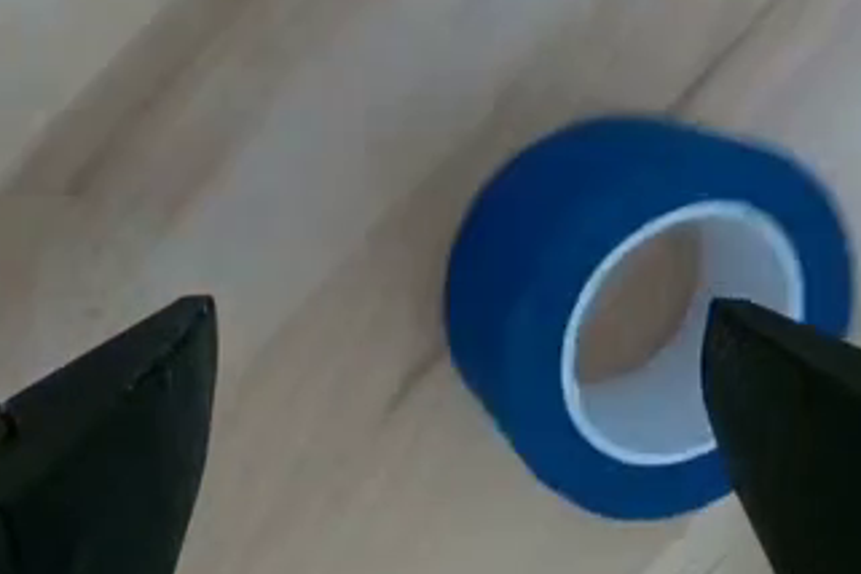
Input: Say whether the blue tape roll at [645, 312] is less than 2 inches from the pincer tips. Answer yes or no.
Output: No
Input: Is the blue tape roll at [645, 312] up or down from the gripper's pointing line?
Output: Down
